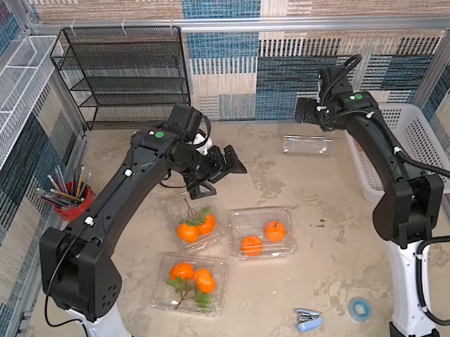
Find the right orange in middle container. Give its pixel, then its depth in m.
(275, 230), 0.913 m
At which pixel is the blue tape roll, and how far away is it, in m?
(360, 310), 0.830 m
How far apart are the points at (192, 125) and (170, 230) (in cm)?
36.0
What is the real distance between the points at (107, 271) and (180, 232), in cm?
42.6
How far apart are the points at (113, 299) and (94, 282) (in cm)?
7.9
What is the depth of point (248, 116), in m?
1.260
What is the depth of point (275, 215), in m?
0.927
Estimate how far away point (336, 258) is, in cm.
91.6
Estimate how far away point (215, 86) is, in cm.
115.7
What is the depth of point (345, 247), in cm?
94.0
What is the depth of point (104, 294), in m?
0.481
